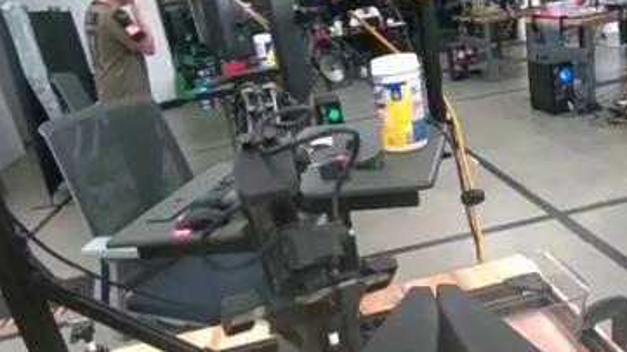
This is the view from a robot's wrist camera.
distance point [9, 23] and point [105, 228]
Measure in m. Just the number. 4.22
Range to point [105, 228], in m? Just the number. 1.74
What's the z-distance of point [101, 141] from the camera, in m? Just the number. 1.89
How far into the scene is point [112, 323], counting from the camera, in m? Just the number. 0.80
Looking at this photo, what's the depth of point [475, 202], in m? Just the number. 1.40
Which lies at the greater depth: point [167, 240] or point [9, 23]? point [9, 23]
